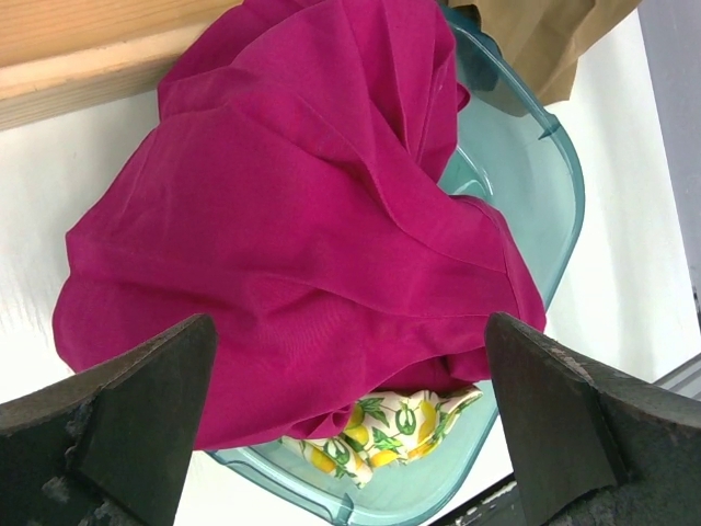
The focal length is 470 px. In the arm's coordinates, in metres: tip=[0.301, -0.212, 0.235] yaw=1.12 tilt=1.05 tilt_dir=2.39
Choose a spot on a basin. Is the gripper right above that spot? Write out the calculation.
Basin: pixel (541, 186)
Where the gripper would land: (261, 319)
Offset right in the picture ≈ 0.280 m
Offset up in the picture ≈ 0.115 m
Picture right, in the arm's axes = (cos(yaw), sin(yaw)) = (cos(1.12), sin(1.12)) = (0.436, 0.900)
Picture up, in the arm's axes = (-sin(yaw), cos(yaw)) = (-0.900, 0.436)
Move = offset right × picture right + offset up × picture up = 0.280 × (0.436, 0.900) + 0.115 × (-0.900, 0.436) = (0.019, 0.302) m
New position = tip + move = (0.301, -0.212) + (0.019, 0.302) = (0.320, 0.090) m
Length of the move = √(0.019² + 0.302²) = 0.303 m
Lined up (within 0.02 m)? 0.303 ≥ 0.02, so no
